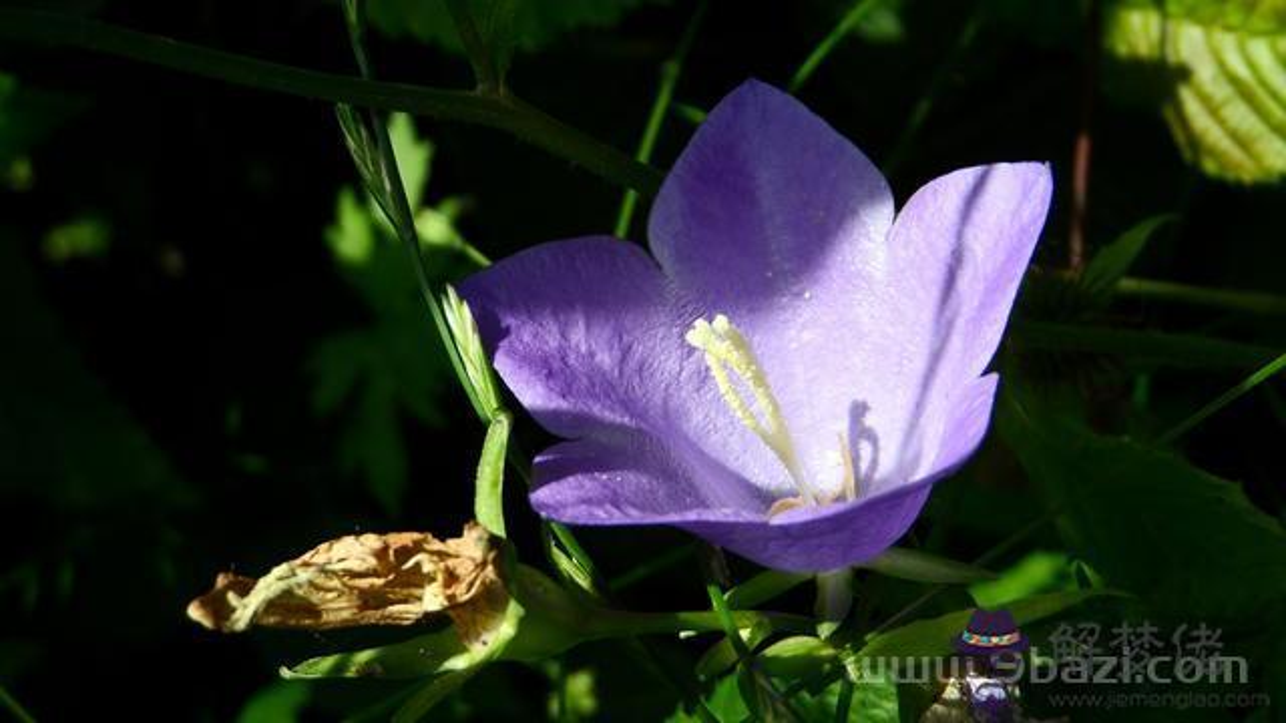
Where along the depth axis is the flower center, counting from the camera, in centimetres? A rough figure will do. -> 21cm
